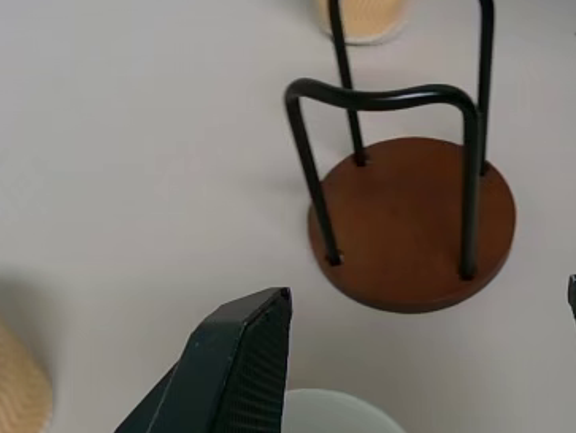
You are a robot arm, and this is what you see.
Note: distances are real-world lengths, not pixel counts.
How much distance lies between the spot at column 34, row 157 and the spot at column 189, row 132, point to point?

about 9.2 cm

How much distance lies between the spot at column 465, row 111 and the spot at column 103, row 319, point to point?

about 19.9 cm

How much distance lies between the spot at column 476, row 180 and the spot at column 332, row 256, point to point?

about 8.0 cm

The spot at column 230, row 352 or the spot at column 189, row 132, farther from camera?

the spot at column 189, row 132

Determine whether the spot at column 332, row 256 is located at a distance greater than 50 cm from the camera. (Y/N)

N

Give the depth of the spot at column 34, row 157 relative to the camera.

about 37.9 cm

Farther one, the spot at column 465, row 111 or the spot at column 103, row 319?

the spot at column 103, row 319

